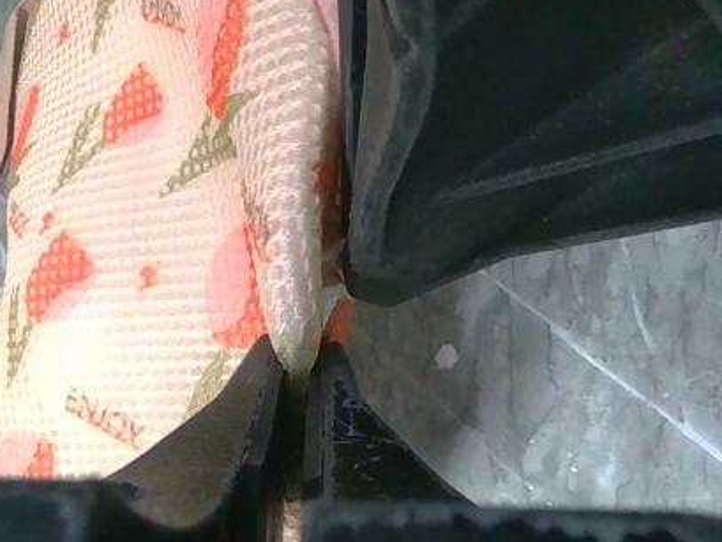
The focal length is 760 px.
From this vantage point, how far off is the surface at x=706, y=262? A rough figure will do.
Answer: About 21 cm.
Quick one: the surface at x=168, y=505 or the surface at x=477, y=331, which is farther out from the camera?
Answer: The surface at x=477, y=331.
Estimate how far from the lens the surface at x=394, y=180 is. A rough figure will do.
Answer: About 10 cm.
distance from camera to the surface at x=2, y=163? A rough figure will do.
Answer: About 29 cm.
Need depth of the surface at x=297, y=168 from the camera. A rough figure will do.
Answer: About 12 cm.
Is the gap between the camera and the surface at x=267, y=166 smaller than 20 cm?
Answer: Yes.
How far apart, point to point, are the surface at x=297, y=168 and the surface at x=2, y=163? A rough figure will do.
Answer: About 21 cm.
